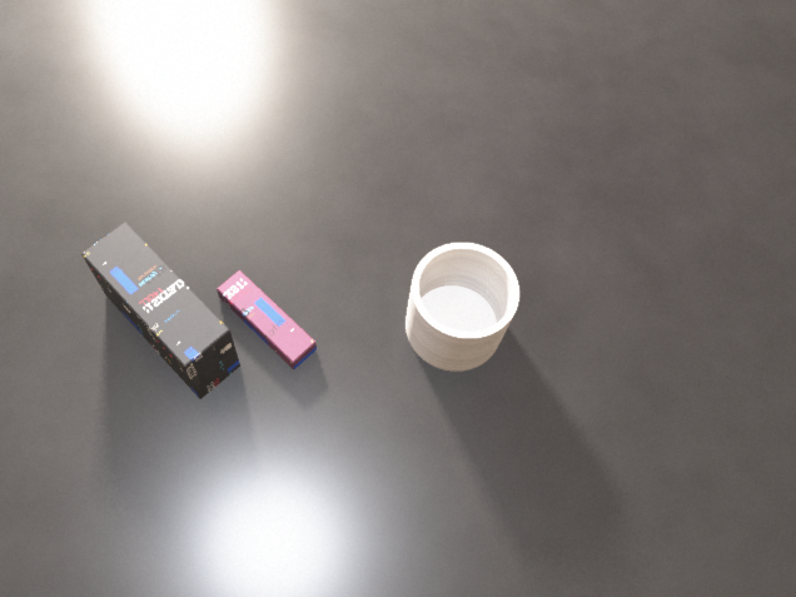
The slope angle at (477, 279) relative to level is 89 deg.
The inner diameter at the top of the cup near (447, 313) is 57 millimetres.
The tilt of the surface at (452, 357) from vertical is 1 deg.
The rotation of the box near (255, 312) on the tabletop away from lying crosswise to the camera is 43 deg.
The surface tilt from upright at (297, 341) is 90 deg.
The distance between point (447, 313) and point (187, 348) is 175 millimetres.
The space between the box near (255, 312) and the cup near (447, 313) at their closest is 60 millimetres.
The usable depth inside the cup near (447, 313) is 50 millimetres.
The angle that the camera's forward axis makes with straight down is 26 deg.
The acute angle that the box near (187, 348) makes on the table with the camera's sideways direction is 45 deg.
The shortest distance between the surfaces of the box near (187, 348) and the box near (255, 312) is 21 millimetres.
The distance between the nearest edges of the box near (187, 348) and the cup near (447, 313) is 110 millimetres.
